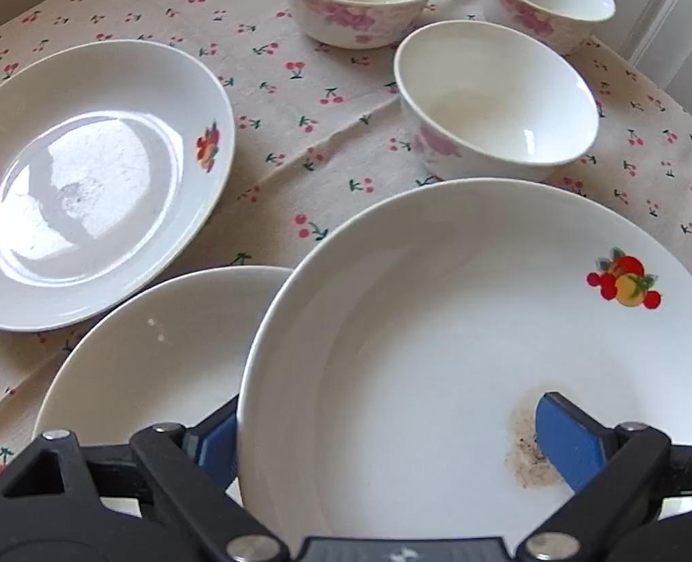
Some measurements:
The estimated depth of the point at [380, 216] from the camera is fifteen centimetres.
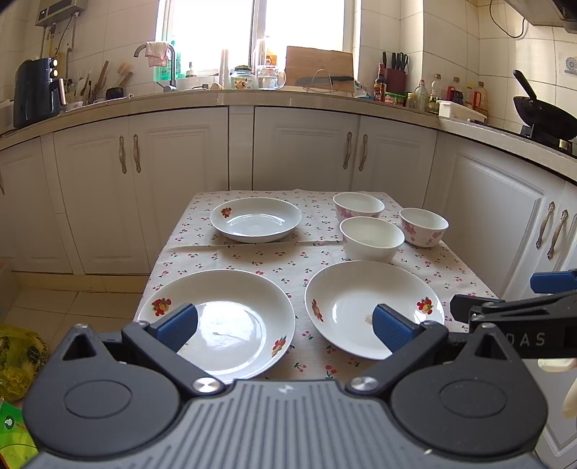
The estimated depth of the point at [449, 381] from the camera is five centimetres.
